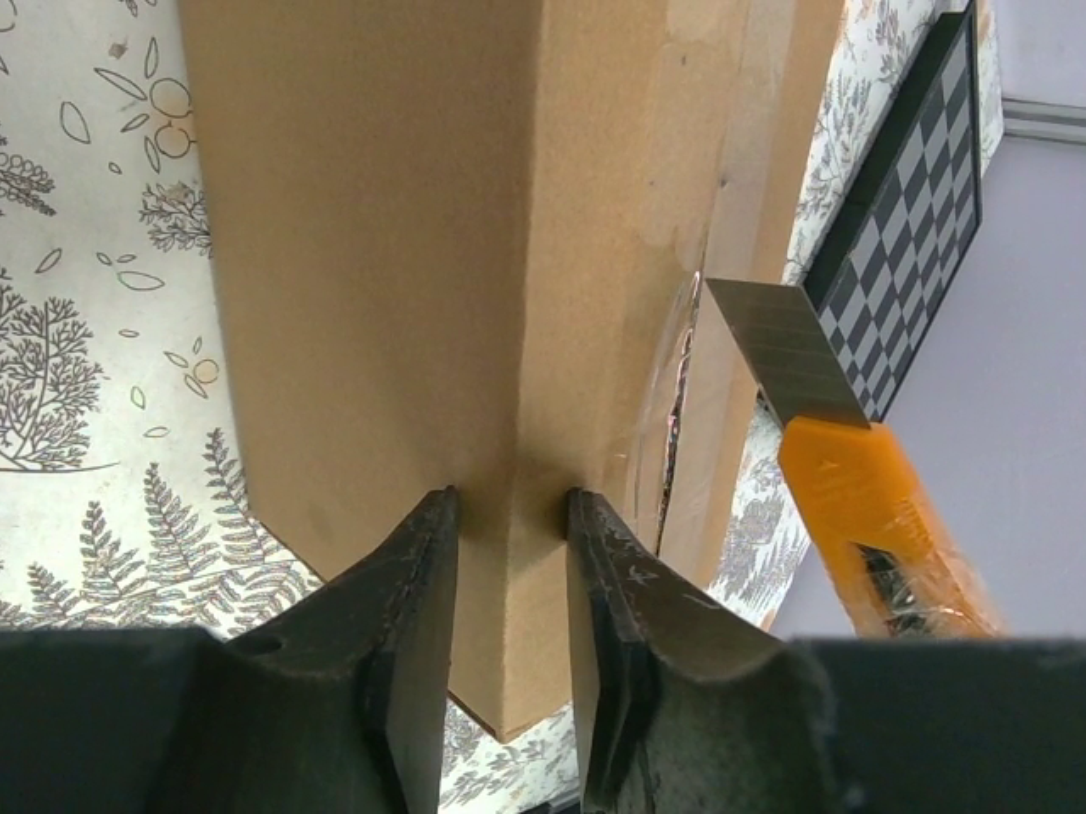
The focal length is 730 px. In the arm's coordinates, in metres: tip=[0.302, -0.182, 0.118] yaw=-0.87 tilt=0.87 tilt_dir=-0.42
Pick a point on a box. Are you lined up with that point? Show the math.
Box: at (482, 160)
Spot straight below the gripper: (518, 506)
Gap right in the image ~ -0.005 m
Gap up in the image ~ 0.068 m
Image right, in the arm's axes = (cos(yaw), sin(yaw)) = (cos(-0.87), sin(-0.87)) = (0.645, -0.764)
Image up, in the arm's axes = (-sin(yaw), cos(yaw)) = (0.764, 0.645)
Move = gap right * image right + gap up * image up = -0.005 * (0.645, -0.764) + 0.068 * (0.764, 0.645) = (0.049, 0.048) m
New position = tip + move = (0.302, -0.182) + (0.049, 0.048) = (0.351, -0.134) m
Length of the move = sqrt(0.049**2 + 0.048**2) = 0.069 m
Lined up (within 0.02 m)? 0.069 >= 0.02, so no
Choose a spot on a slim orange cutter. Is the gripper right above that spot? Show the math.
Slim orange cutter: at (903, 577)
Spot straight below the gripper: (518, 506)
Gap right in the image ~ 0.037 m
Gap up in the image ~ -0.004 m
Image right, in the arm's axes = (cos(yaw), sin(yaw)) = (cos(-0.87), sin(-0.87)) = (0.645, -0.764)
Image up, in the arm's axes = (-sin(yaw), cos(yaw)) = (0.764, 0.645)
Move = gap right * image right + gap up * image up = 0.037 * (0.645, -0.764) + (-0.004) * (0.764, 0.645) = (0.021, -0.031) m
New position = tip + move = (0.302, -0.182) + (0.021, -0.031) = (0.323, -0.213) m
Length of the move = sqrt(0.021**2 + (-0.031)**2) = 0.037 m
Lined up (within 0.02 m)? 0.037 >= 0.02, so no
